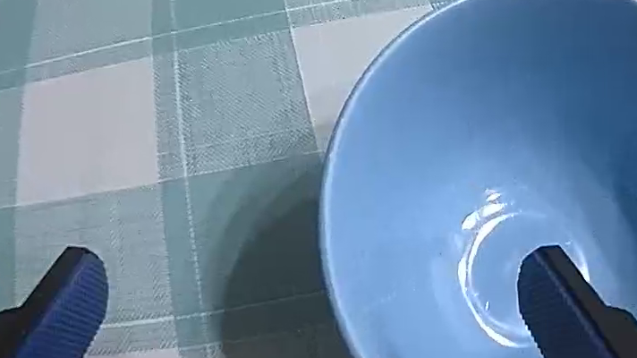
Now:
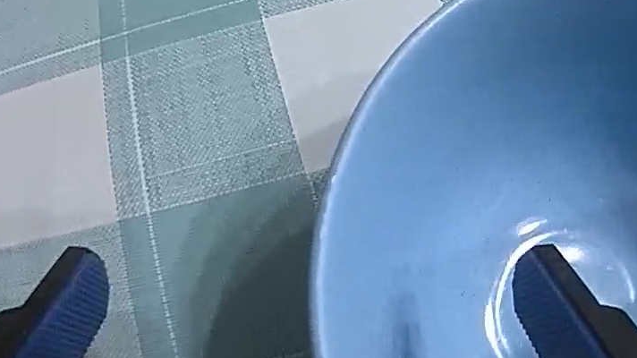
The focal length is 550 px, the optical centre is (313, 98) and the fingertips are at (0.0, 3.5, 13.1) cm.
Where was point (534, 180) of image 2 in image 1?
[505, 166]
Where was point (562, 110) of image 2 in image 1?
[528, 108]
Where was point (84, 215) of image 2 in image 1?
[129, 177]
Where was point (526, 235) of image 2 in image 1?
[497, 212]
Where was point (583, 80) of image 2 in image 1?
[549, 85]
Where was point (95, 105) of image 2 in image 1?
[145, 88]
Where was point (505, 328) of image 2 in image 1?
[477, 283]
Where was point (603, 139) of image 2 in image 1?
[565, 136]
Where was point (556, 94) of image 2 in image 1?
[523, 94]
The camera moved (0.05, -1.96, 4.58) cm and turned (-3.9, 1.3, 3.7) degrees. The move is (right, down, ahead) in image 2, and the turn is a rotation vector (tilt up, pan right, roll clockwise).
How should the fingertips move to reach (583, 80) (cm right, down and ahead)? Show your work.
Match in image 1: (549, 85)
Lens distortion: too large to triangulate
Depth by eye ≈ 15.0 cm
Right of the camera ≈ 8.1 cm
Down from the camera ≈ -0.5 cm
From the fingertips = (right, down, depth) - fingertips = (8.1, -0.5, 15.0) - (0.0, 3.5, 13.1) = (8.1, -4.0, 1.9) cm
If I closed now, would that point be between the fingertips? no
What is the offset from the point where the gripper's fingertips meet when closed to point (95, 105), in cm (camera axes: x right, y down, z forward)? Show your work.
Match in image 1: (145, 88)
Lens distortion: small
Corrected for the turn = (145, 88) rotated by (3.9, -1.3, -3.7) degrees = (129, 62)
Parallax in y = 62 - 105 = -43 px
Pixels from centre = 62 - 98 = -36 px
Depth = (focal length · move down - pixels from centre · move ahead) / parallax = (550 · (-1.96) - (-36) · 4.58) / (-43) = (-1078 - (-164.88)) / (-43) = -913.12 / (-43) = 21.2 cm
Right of the camera ≈ -8.9 cm
Down from the camera ≈ 0.3 cm
From the fingertips = (right, down, depth) - fingertips = (-8.9, 0.3, 21.2) - (0.0, 3.5, 13.1) = (-8.9, -3.2, 8.1) cm
If I closed now, would that point be between the fingertips? no
